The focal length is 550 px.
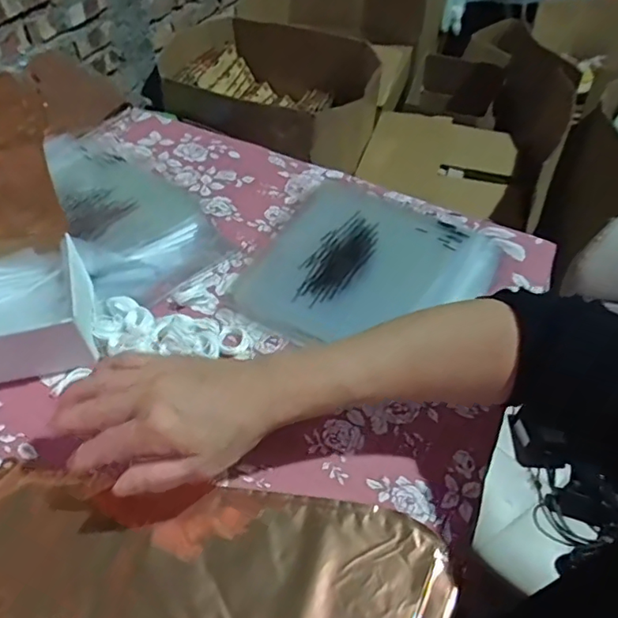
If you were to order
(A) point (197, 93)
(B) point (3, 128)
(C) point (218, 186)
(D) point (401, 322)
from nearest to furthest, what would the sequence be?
(D) point (401, 322) → (C) point (218, 186) → (B) point (3, 128) → (A) point (197, 93)

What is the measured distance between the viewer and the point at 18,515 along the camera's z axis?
409 mm

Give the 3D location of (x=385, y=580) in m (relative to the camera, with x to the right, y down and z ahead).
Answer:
(0.053, 0.188, 0.383)

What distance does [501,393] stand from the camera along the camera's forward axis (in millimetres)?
388

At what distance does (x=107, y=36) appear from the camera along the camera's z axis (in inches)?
51.55

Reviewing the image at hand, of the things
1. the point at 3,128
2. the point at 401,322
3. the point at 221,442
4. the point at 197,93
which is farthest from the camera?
the point at 197,93

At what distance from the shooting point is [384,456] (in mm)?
443

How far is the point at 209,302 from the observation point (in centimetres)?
54.7

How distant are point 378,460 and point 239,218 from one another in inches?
12.69

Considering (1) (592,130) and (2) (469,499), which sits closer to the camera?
(2) (469,499)

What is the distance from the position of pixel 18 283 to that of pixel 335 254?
29.5 cm

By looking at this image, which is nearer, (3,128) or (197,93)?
(3,128)

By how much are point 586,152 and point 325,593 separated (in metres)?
0.998

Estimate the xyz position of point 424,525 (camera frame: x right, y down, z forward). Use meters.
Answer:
(0.085, 0.159, 0.407)

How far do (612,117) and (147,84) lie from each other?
114.5 centimetres

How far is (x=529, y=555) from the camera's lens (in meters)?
0.714

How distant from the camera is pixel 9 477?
0.428 meters

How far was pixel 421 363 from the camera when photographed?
37.9 centimetres

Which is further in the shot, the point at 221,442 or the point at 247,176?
the point at 247,176

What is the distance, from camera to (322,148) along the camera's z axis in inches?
52.78

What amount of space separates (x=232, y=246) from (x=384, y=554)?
34.6cm

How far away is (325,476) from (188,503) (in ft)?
0.351

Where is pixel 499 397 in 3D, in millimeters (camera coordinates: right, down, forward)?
(134, 62, 389)
